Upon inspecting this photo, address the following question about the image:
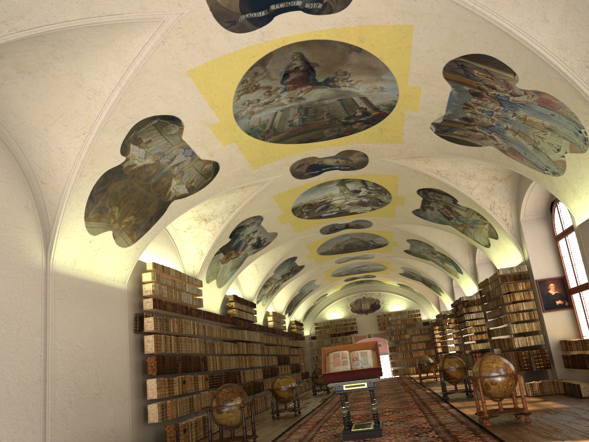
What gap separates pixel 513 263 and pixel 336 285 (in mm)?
22343

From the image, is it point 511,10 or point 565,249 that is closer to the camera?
point 511,10

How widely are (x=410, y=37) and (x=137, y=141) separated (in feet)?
19.1

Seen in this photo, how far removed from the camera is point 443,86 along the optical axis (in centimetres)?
1077

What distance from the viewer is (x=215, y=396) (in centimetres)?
1144

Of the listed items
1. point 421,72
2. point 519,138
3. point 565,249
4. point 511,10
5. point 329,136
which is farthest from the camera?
point 565,249

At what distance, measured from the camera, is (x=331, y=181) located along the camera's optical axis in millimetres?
17184

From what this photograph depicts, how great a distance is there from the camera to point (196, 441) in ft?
45.6

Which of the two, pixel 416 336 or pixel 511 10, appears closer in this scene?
pixel 511 10

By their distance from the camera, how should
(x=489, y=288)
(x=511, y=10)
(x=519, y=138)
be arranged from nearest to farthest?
1. (x=511, y=10)
2. (x=519, y=138)
3. (x=489, y=288)

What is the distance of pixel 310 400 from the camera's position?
24447 mm

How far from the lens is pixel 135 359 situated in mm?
13233

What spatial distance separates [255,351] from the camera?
76.2 feet

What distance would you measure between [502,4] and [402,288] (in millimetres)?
34699

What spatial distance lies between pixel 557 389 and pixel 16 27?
1544 cm

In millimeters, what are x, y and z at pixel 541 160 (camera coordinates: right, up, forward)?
(5574, 1586, 11506)

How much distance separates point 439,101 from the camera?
1138cm

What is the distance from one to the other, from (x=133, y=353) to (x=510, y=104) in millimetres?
10675

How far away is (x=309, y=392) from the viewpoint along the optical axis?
31.2 m

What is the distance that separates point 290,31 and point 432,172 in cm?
797

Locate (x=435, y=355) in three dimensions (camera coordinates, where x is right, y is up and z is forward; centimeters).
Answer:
(1101, -973, 3978)

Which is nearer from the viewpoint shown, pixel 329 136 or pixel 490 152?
pixel 490 152

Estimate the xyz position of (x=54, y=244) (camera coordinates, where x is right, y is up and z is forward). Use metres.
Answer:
(-4.79, -0.26, 10.18)
